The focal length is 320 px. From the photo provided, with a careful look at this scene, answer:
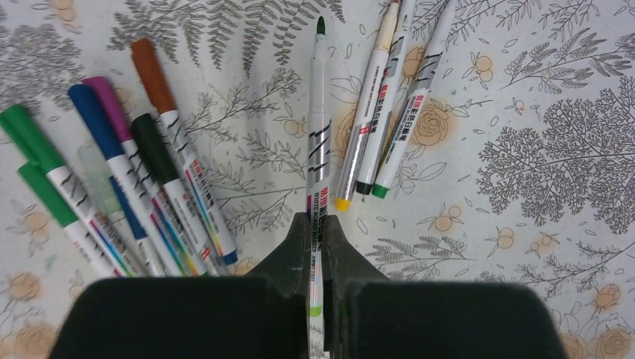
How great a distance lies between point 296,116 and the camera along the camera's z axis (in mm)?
202

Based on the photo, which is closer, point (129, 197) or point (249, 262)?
point (129, 197)

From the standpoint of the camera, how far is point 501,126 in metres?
0.21

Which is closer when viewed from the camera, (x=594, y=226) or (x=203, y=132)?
(x=203, y=132)

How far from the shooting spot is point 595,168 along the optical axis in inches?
8.68

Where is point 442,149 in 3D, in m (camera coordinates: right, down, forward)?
(0.080, -0.022, 0.211)

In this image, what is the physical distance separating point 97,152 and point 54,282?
0.09m

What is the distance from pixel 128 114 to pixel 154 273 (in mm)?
98

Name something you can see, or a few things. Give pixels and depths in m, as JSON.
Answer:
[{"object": "pen barrel", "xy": [319, 149], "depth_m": 0.129}]

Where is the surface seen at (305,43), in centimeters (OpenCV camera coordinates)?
(-0.9, -8.5, 19.7)

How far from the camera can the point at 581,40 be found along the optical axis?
0.684ft

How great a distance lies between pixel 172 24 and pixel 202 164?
0.08 m

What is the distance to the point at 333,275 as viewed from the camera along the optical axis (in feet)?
0.26

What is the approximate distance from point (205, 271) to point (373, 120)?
14.1 cm

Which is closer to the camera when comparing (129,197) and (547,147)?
(129,197)

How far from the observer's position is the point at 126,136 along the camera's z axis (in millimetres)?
185

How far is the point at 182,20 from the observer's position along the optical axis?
0.623 feet

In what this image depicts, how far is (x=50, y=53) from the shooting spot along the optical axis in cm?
18.7
